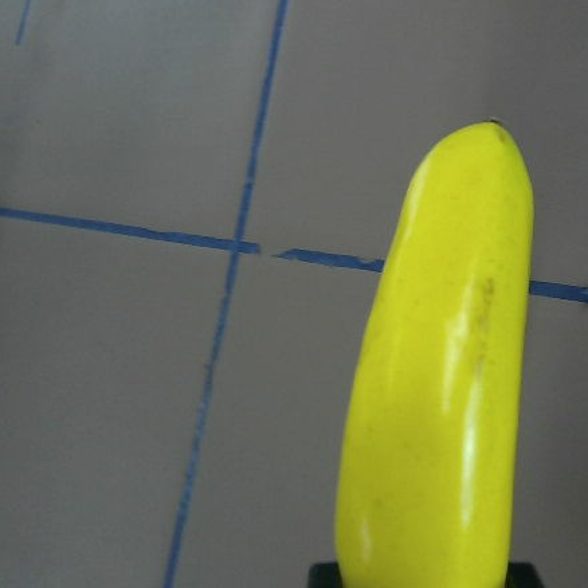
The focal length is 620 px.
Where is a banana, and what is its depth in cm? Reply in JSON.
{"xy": [424, 487], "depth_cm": 12.5}
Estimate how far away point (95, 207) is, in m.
0.659
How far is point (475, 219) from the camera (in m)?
0.149
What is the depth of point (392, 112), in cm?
50.7
